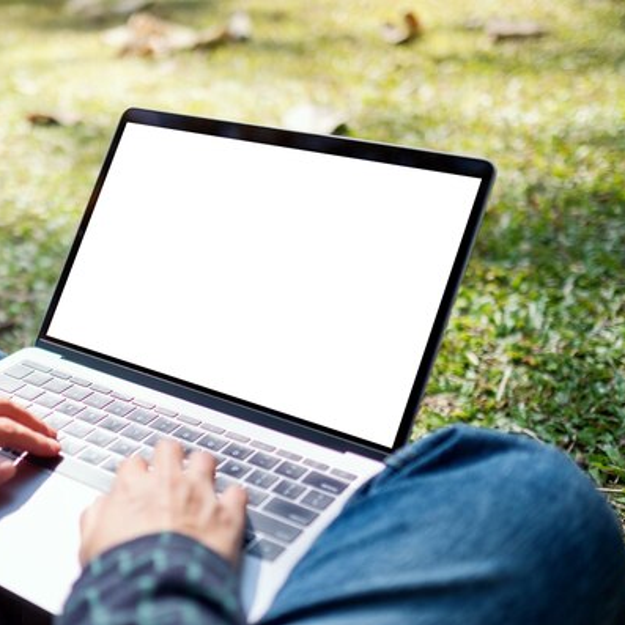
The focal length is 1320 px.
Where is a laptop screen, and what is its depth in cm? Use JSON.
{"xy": [266, 274], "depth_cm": 96.2}
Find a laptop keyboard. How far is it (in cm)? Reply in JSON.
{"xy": [147, 424], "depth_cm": 93.2}
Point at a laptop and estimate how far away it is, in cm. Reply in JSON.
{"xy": [229, 336], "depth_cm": 96.0}
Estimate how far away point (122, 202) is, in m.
1.036
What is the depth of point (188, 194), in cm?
100.8
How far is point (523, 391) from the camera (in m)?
1.304
